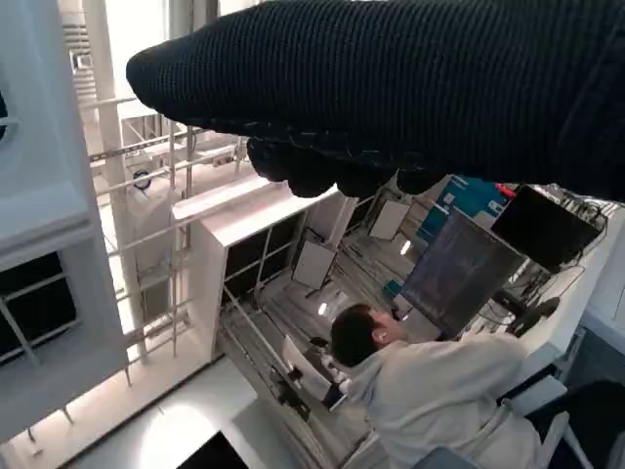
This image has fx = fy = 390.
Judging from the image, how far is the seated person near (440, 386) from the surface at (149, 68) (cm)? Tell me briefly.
roughly 93.2 cm
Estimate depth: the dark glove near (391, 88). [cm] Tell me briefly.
That's 6.1 cm.
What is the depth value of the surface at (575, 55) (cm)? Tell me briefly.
It's 4.9 cm away.
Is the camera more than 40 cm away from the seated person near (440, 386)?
Yes
